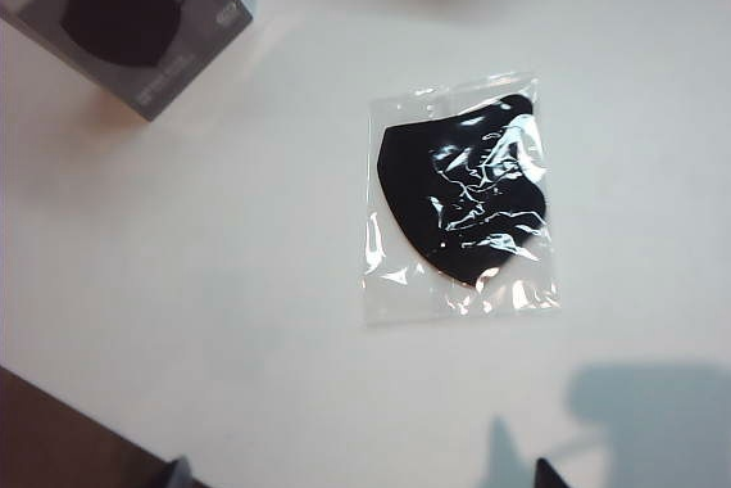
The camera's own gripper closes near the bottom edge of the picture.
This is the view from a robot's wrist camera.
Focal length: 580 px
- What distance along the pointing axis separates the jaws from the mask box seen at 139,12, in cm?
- Estimated 35.7 centimeters.
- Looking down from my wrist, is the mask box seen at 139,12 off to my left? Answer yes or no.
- Yes.
